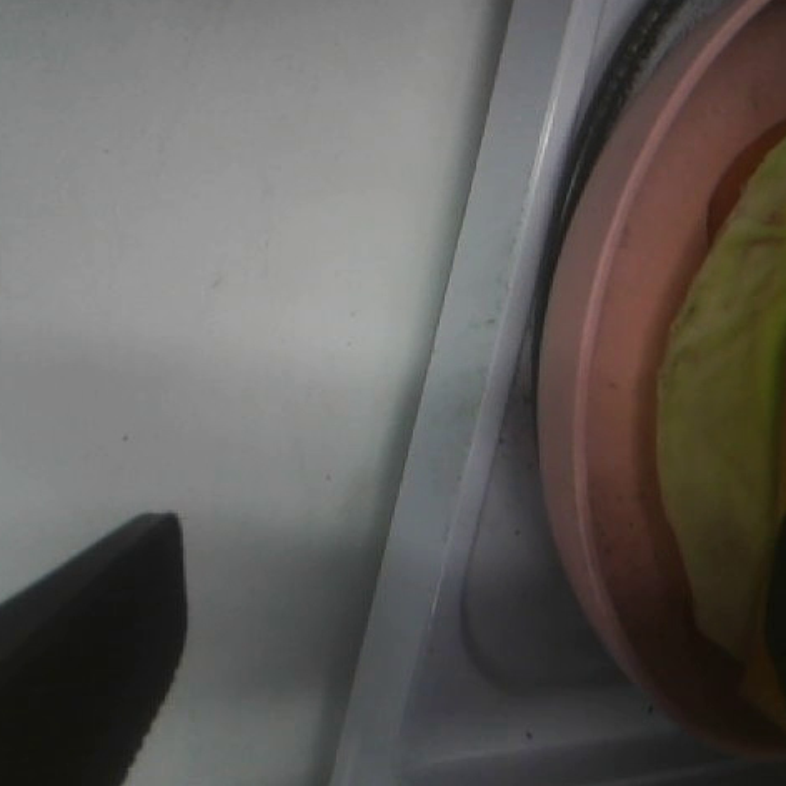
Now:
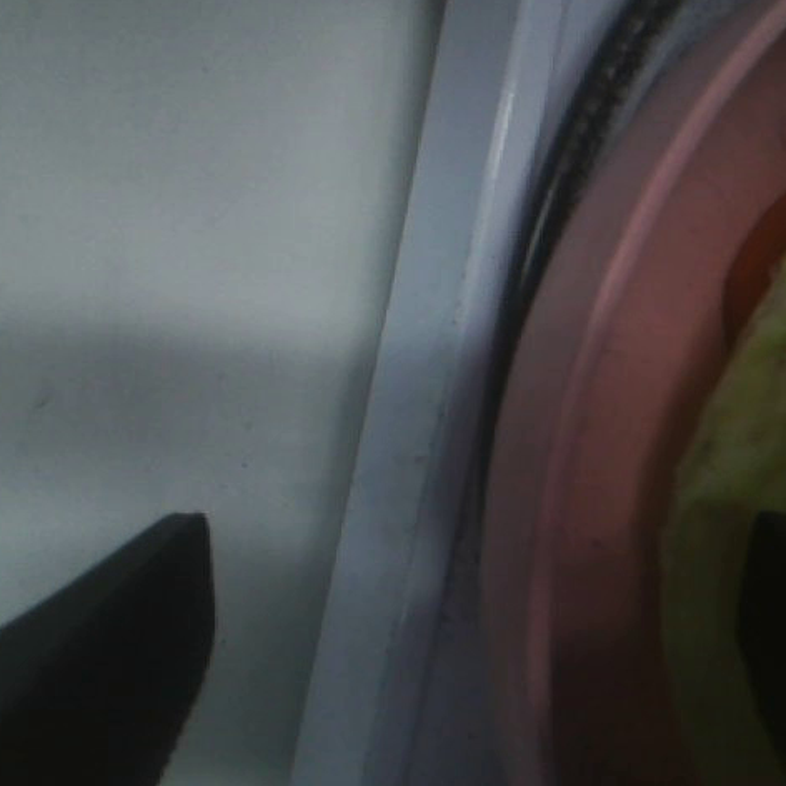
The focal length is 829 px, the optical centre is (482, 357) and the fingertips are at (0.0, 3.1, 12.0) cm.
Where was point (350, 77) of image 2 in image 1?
[436, 57]
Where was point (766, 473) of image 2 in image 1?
[733, 331]
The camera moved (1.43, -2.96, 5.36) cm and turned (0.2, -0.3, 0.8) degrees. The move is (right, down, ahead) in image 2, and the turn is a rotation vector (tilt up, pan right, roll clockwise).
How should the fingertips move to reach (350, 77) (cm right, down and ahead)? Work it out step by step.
Match in image 1: (436, 57)
Lens distortion: small
Corrected for the turn = (436, 57) rotated by (-0.2, 0.3, -0.8) degrees = (436, 61)
Shift in x = 436 − 350 = 86 px
Pixels from centre = 436 − 482 = -46 px
Depth = (focal length × move right − pixels from centre × move ahead) ÷ shift = (829 × 1.43 − (-46) × 5.36) ÷ 86 = (1185.47 − (-246.56)) ÷ 86 = 1432.03 ÷ 86 = 16.7 cm
Right of the camera = (x − centre x) × depth ÷ focal length = (350 − 482) × 16.7 ÷ 829 = -2.7 cm
Down from the camera = (y − centre y) × depth ÷ focal length = (77 − 357) × 16.7 ÷ 829 = -5.6 cm
From the fingertips = (right, down, depth) − fingertips = (-2.7, -5.6, 16.7) − (0.0, 3.1, 12.0) = (-2.7, -8.7, 4.7) cm
Between the fingers? no
